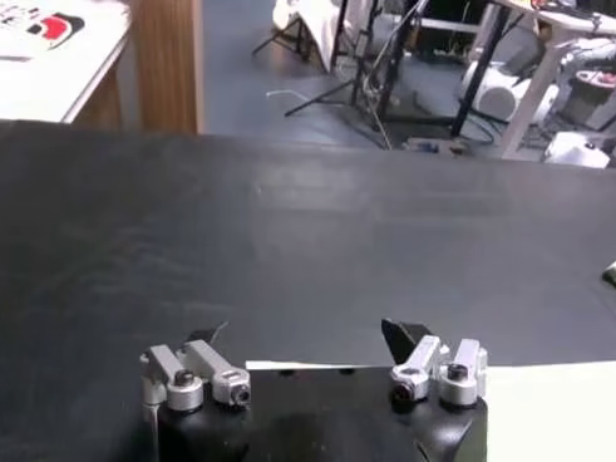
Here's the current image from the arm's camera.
Which is closer to where the photo was taken from, the spot at (157, 206) or the spot at (405, 320)?

spot at (405, 320)

From the camera's point of view, is the spot at (400, 175) more than 70 centimetres away? Yes or no?

no

Say the depth of the spot at (333, 360). Use centimetres. Digits only.

25.4

